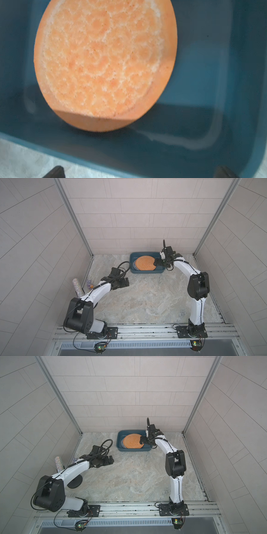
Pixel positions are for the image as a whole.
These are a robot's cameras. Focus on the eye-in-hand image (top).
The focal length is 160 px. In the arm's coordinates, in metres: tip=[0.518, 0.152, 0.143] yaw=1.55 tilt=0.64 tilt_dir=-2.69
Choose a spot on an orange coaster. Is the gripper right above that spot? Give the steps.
Orange coaster: pixel (105, 45)
Spot straight below the gripper: (170, 131)
Offset right in the image: about -0.080 m
Offset up in the image: about 0.106 m
Image right, in the arm's axes = (cos(yaw), sin(yaw)) = (cos(1.55), sin(1.55)) = (0.021, 1.000)
Image up, in the arm's axes = (-sin(yaw), cos(yaw)) = (-1.000, 0.021)
Move = offset right * image right + offset up * image up = -0.080 * (0.021, 1.000) + 0.106 * (-1.000, 0.021) = (-0.108, -0.078) m
Target = tip + move = (0.518, 0.152) + (-0.108, -0.078) = (0.410, 0.074) m
Distance to move = sqrt((-0.108)^2 + (-0.078)^2) = 0.133 m
Lined up (within 0.02 m)? 0.133 >= 0.02, so no
